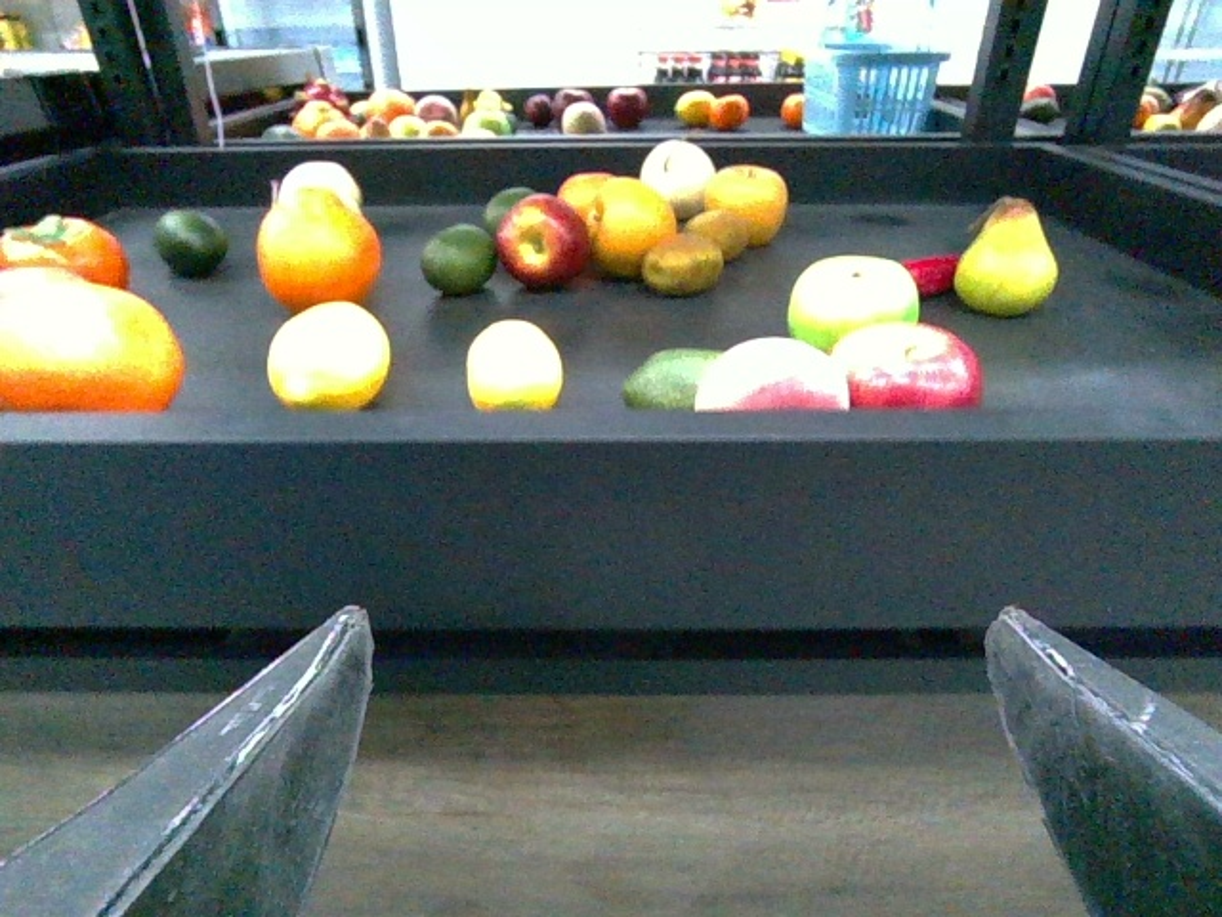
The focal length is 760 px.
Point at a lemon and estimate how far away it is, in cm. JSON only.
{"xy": [319, 381], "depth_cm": 44.6}
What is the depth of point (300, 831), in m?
0.082
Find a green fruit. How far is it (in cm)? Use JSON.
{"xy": [188, 239], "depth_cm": 70.3}
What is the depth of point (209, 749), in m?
0.071
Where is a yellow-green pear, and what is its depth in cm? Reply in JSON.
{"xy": [1007, 266], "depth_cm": 60.6}
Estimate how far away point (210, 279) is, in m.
0.705
